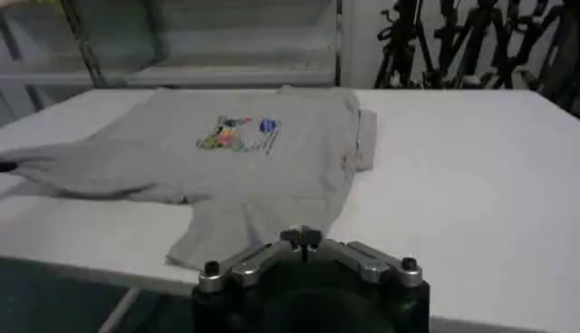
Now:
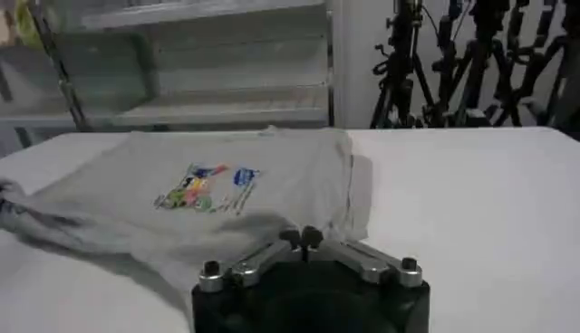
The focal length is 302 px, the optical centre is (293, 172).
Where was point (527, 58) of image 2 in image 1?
[526, 27]
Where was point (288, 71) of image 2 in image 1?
[295, 34]
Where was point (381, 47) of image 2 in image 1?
[386, 12]
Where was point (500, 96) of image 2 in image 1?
[497, 64]
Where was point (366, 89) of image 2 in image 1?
[371, 53]
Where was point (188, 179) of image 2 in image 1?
[220, 127]
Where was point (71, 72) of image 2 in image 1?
[87, 29]
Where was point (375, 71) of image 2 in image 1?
[380, 37]
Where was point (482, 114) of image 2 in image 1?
[478, 81]
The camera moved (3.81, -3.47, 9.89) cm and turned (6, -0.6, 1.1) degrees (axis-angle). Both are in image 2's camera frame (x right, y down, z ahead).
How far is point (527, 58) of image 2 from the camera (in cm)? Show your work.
Same point in image 1: (526, 27)
Lens distortion: small
Without the rotation = (526, 27) rotated by (-6, 0.6, -1.1) degrees = (518, 59)
Parallax in x = 518 - 527 = -9 px, too small to triangulate
Depth by eye ~ 111.1 cm
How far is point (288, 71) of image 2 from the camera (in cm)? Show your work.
Same point in image 1: (295, 34)
Lens distortion: small
Without the rotation = (295, 34) rotated by (-6, 0.6, -1.1) degrees = (296, 71)
Parallax in x = 296 - 288 = 8 px, too small to triangulate
Depth by eye ~ 138.1 cm
